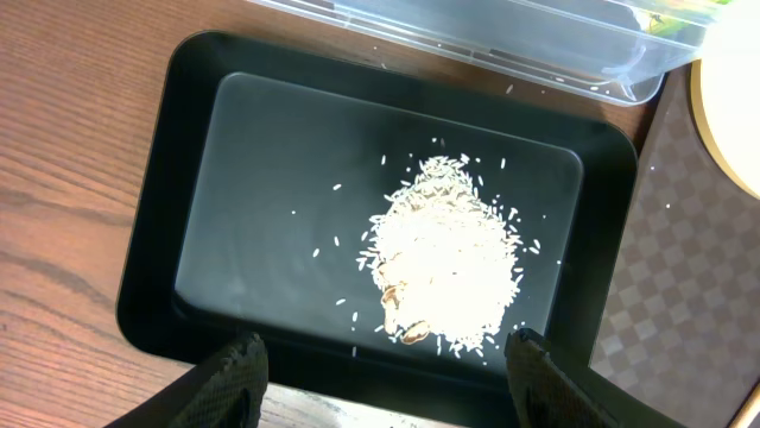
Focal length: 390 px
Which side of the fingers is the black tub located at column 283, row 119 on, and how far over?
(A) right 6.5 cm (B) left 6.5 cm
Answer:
B
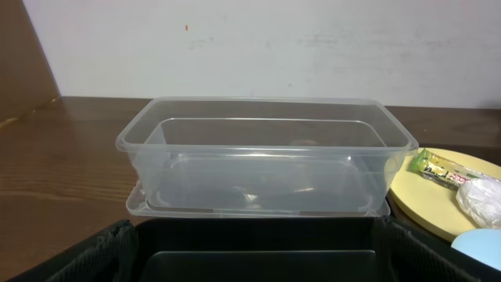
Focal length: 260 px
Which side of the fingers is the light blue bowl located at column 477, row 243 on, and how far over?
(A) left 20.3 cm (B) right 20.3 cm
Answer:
B
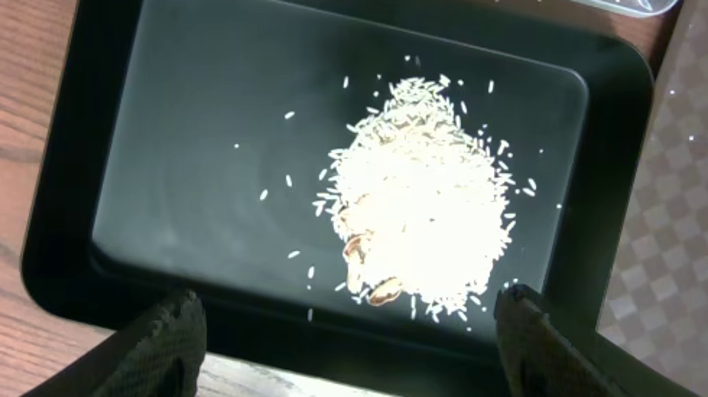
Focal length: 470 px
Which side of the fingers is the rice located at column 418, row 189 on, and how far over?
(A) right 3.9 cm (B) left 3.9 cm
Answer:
A
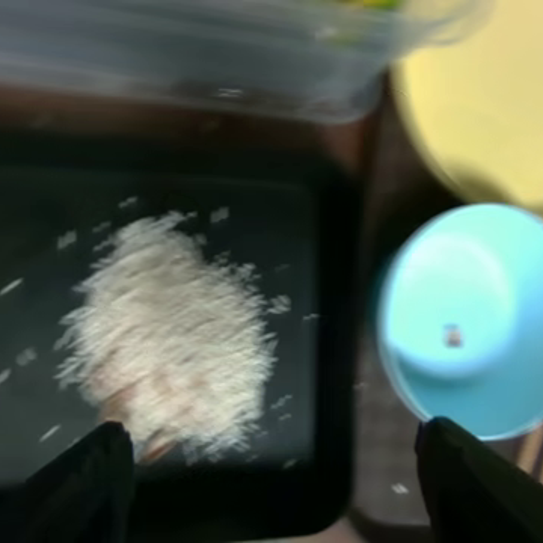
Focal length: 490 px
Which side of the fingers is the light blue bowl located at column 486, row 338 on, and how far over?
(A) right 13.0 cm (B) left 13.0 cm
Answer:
A
